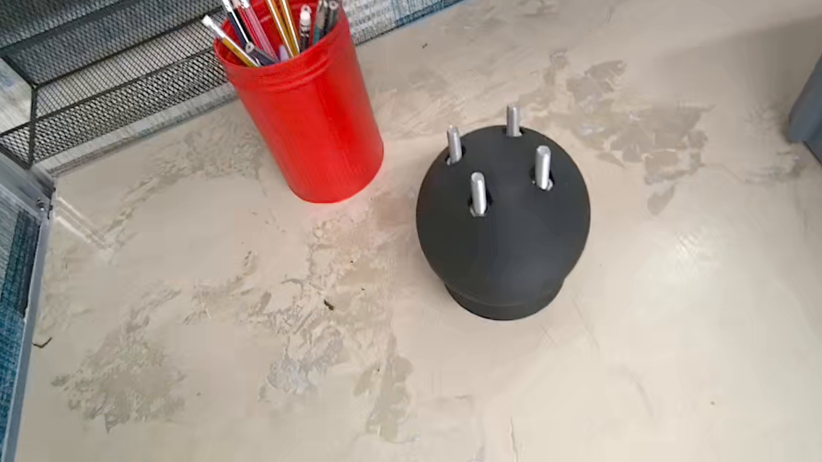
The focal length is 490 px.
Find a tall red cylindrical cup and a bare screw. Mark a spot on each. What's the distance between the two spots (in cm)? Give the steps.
Tall red cylindrical cup: pixel (302, 96), depth ≈ 37.5 cm
Bare screw: pixel (477, 178), depth ≈ 27.7 cm
Gap across the image ≈ 13.3 cm
Depth gap = 37.5 - 27.7 = 9.8 cm
Total distance = √(gap across the image² + depth gap²) = √(13.3² + 9.8²) = 16.5 cm
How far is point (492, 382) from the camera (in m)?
0.345
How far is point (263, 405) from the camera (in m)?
0.376
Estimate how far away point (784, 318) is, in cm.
32.2
